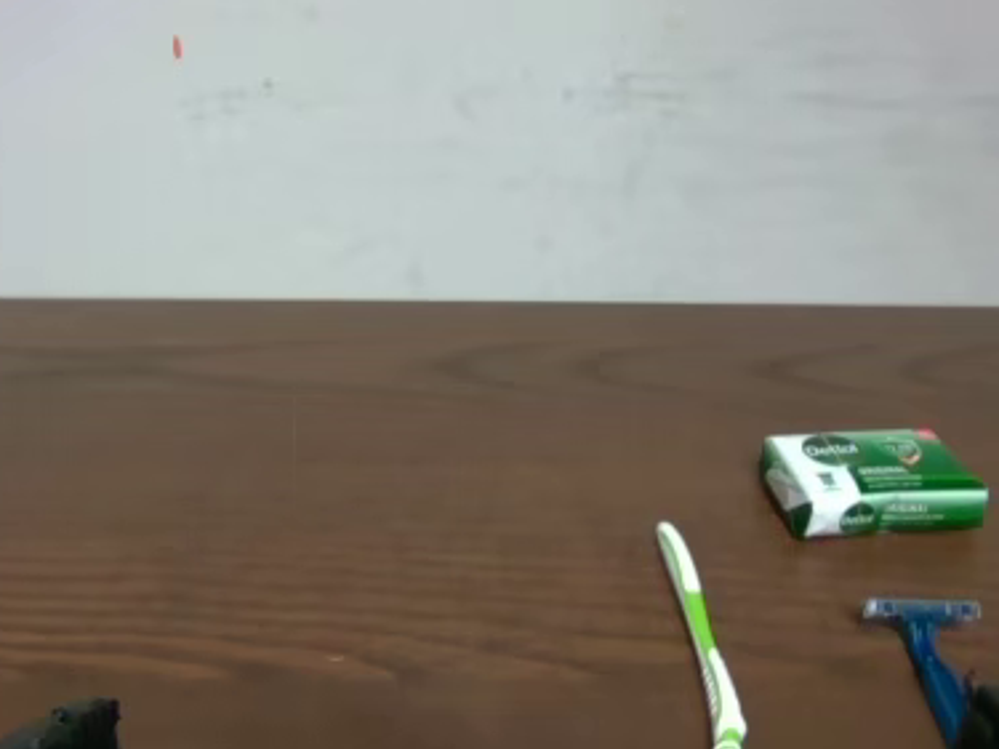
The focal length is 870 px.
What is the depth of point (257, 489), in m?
0.420
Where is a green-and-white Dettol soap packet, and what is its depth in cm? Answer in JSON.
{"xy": [877, 481], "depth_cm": 38.5}
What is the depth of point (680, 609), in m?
0.353
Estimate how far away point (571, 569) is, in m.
0.373
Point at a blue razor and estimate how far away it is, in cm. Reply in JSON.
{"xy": [920, 617], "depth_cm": 33.8}
